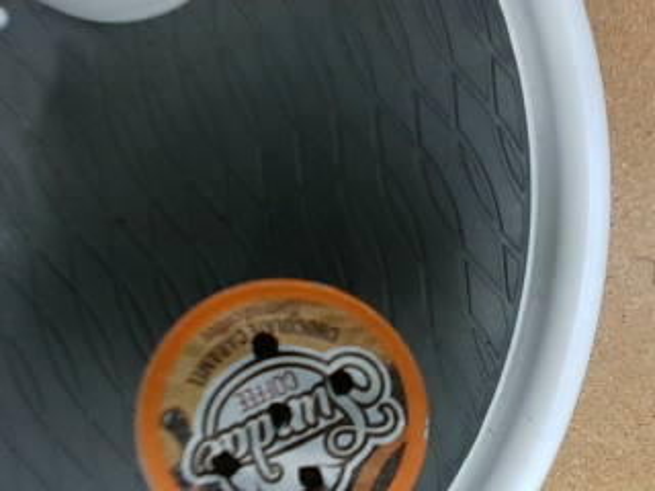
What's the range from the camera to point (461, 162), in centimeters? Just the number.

15.4

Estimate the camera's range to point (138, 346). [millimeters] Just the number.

153

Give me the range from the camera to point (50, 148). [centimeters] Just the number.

15.1

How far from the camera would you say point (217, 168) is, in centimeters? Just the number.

15.2

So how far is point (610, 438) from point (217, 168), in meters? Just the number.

0.282

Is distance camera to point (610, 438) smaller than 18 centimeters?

No

